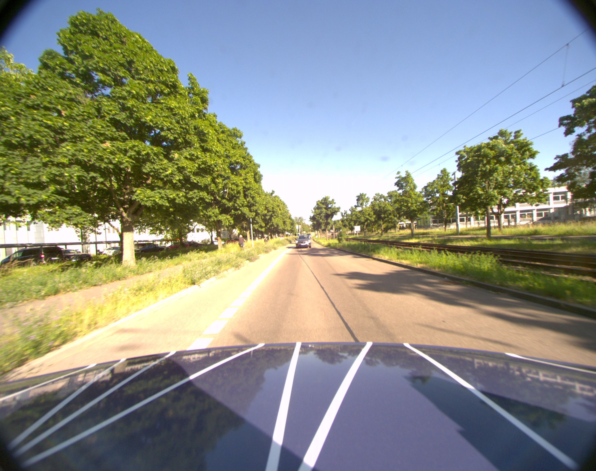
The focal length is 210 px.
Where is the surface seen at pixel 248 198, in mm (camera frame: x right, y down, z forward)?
(-5839, -4504, 23988)

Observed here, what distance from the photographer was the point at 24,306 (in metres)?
5.64

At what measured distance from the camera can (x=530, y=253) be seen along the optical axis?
1180 centimetres

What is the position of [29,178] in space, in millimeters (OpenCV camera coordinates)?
(-8473, -1868, 6567)

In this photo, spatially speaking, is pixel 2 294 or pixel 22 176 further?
pixel 22 176

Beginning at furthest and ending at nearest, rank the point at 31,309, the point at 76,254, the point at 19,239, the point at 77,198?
1. the point at 19,239
2. the point at 76,254
3. the point at 77,198
4. the point at 31,309

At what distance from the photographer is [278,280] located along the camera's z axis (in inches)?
310

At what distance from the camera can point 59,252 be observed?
59.5 ft

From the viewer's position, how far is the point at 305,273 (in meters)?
9.01

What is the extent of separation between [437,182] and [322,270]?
40.9 m

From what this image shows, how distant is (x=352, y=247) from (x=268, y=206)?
59.5ft

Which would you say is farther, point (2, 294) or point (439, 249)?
point (439, 249)

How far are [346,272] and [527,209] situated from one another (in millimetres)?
79627

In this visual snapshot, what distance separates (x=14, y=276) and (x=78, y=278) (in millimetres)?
11800

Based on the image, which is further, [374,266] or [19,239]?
[19,239]

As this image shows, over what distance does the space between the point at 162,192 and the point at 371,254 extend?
11.8 m

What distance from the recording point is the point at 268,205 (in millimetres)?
32365

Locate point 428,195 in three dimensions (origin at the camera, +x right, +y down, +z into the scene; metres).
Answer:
(24.84, -8.10, 40.19)

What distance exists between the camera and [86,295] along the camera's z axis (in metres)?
6.73

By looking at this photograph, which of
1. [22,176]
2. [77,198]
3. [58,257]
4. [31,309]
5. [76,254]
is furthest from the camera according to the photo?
[76,254]

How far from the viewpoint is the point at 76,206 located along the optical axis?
8999 mm

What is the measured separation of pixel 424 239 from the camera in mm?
25510

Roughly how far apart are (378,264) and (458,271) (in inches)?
144
